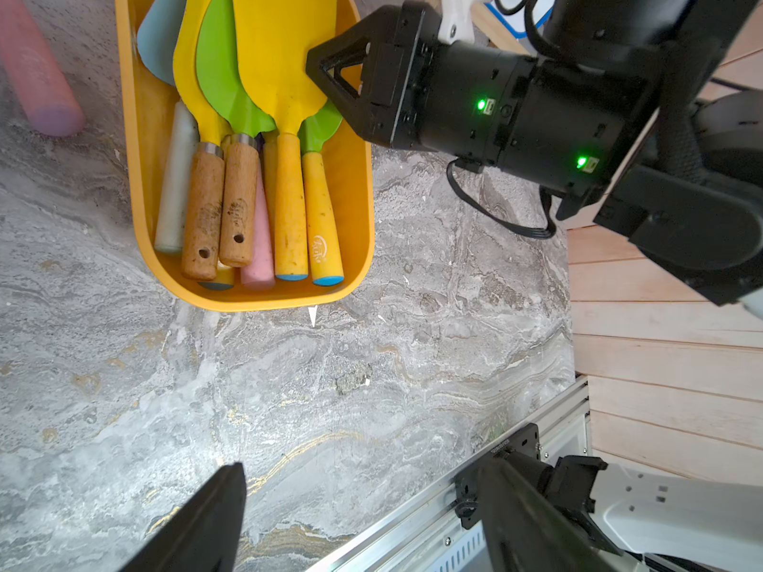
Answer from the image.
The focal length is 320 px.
1. The pink handle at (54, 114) would end up on which side, left or right, if the picture were turned through 360°? Answer in JSON.
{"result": "left"}
2. In the camera image, which one lacks the other on its left side: the pink handle or the yellow shovel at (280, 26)? Answer in JSON.
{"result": "the pink handle"}
3. If the camera image were mistakenly flipped horizontally, would the yellow shovel appear to the left or right of the gripper? Answer in JSON.
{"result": "right"}
